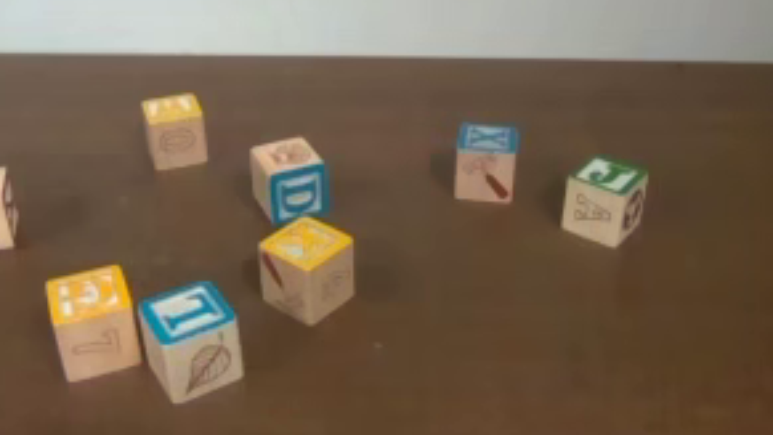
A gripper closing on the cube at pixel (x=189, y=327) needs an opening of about 1.4 inches.
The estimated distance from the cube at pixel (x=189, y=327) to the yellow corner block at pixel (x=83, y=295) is 1.9 inches.
